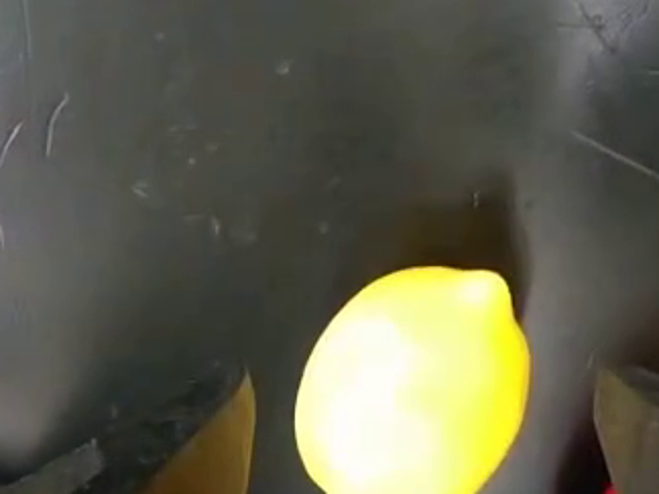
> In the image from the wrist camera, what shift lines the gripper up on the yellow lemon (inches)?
0.0 left and 0.7 down
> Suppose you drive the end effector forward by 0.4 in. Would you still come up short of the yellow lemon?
yes
